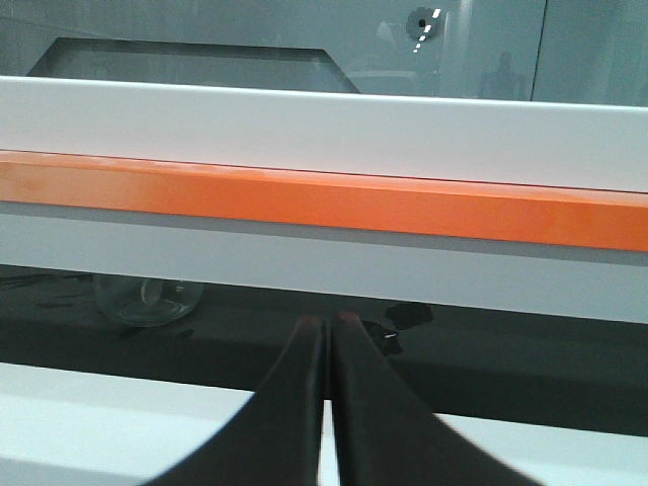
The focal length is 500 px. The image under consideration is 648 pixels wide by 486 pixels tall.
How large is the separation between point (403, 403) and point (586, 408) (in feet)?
0.959

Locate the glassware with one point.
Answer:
[147,298]

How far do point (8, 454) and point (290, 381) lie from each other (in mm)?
217

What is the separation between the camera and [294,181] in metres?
0.225

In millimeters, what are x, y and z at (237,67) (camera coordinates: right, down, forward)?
(-166, -305, 964)

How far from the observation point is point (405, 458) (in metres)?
0.064

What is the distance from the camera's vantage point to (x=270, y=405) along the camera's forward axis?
0.078 m

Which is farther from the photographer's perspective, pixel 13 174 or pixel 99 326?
pixel 99 326

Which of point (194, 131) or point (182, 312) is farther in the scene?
point (182, 312)

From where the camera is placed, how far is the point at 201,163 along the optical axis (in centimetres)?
25.1

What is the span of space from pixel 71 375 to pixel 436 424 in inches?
10.49

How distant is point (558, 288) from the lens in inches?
9.12

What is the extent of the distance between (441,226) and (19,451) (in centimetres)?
22.0

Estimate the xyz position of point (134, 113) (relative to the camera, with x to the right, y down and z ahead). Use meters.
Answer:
(-0.093, -0.055, 0.247)

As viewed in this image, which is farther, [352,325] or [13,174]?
[13,174]

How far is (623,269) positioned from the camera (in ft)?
0.735

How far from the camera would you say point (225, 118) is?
0.796 feet

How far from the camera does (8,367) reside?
28.5 cm
